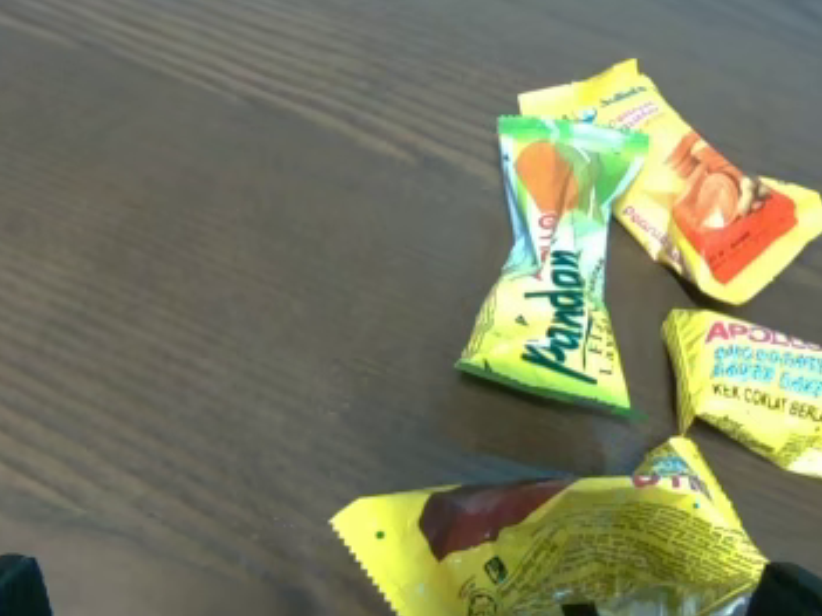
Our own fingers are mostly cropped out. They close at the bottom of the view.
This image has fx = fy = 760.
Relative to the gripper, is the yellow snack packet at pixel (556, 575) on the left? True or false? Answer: false
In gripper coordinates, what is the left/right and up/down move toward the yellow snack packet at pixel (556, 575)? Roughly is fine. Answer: 4 centimetres right / 6 centimetres down
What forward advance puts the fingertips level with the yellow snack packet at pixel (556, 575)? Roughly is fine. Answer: about 7 centimetres
